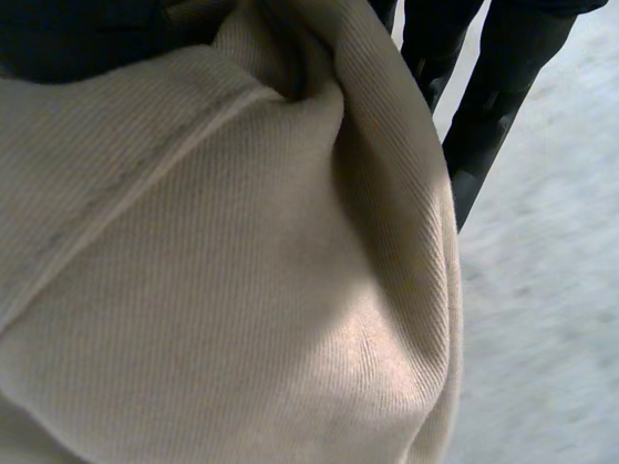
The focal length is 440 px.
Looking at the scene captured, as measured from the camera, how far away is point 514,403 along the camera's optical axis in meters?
0.511

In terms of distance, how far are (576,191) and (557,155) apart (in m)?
0.057

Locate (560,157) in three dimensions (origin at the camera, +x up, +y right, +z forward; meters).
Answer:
(0.105, 0.356, 0.619)

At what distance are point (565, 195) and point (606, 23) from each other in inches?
12.85

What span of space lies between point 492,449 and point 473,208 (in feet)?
0.964

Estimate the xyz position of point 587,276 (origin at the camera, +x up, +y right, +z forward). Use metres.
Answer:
(-0.057, 0.358, 0.564)

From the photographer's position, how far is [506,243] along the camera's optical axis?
1.881 feet

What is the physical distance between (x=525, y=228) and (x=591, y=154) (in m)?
0.163

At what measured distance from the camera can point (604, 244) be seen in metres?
0.579

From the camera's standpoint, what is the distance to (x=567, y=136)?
0.631m

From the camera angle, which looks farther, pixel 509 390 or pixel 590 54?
pixel 590 54

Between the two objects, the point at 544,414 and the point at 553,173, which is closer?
the point at 544,414

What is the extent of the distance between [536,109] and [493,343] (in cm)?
35.3

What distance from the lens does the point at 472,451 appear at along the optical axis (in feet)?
1.617

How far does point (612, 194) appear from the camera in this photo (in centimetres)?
60.4

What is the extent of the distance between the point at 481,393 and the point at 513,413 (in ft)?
0.136

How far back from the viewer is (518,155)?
61.6 centimetres

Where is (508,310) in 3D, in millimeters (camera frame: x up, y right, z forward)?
(-98, 248, 545)

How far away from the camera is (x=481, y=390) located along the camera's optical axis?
514 millimetres

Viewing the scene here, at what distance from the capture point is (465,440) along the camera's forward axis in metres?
0.496

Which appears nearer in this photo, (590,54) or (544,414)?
(544,414)
